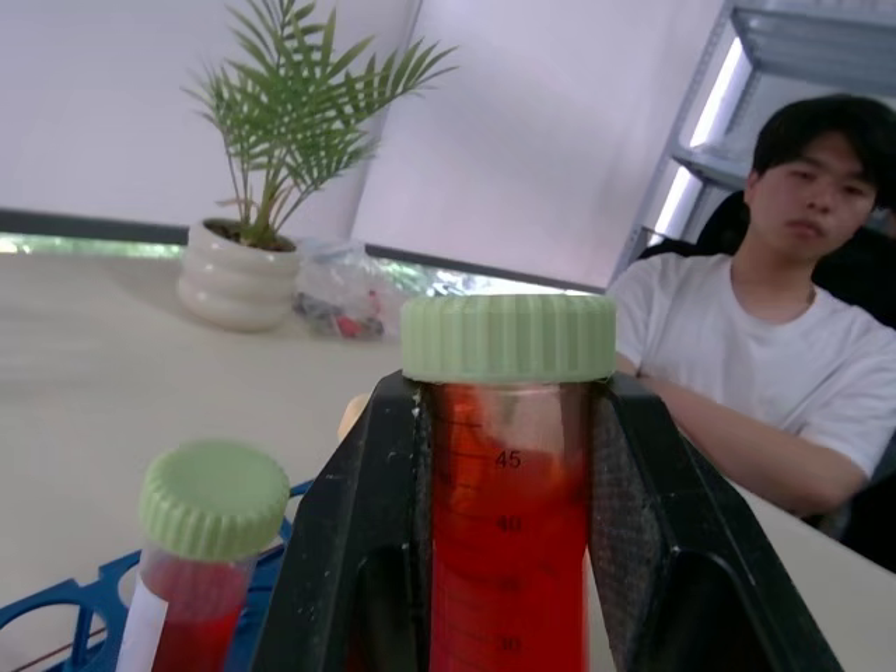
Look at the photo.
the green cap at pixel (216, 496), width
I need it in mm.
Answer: I'd put it at 33 millimeters.
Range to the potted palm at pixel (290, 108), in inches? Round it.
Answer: Looks like 17 inches.
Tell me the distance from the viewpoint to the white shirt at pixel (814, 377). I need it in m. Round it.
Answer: Maybe 0.81 meters.
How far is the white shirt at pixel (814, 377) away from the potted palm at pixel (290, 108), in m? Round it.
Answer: Roughly 0.81 meters in a straight line.
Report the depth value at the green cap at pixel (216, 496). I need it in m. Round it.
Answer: 0.13 meters, roughly.
